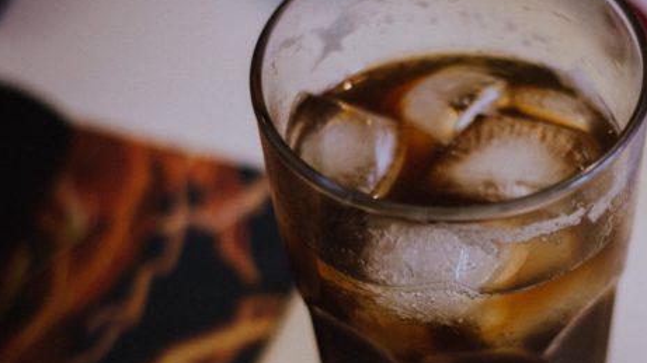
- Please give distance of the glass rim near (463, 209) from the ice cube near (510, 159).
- Approx. 5.3 centimetres.
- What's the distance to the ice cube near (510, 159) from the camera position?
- Approx. 34.1 centimetres.
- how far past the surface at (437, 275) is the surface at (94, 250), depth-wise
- Approx. 11.3 centimetres.
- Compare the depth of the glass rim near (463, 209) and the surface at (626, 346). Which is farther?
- The surface at (626, 346).
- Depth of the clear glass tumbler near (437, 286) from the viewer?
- Approx. 31.4 centimetres.
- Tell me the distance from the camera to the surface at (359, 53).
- Approx. 37.0 centimetres.
